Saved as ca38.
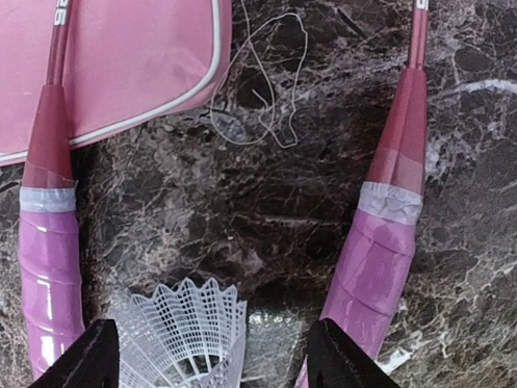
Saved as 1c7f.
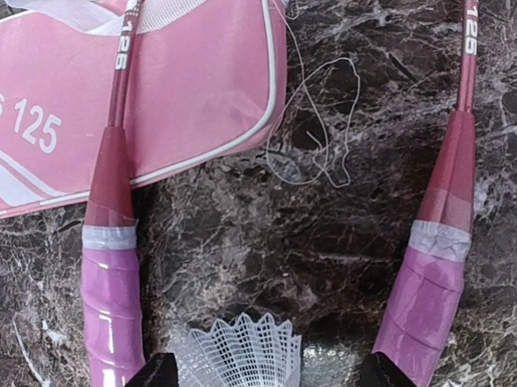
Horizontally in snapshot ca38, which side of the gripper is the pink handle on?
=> left
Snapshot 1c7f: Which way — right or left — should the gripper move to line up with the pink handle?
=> left
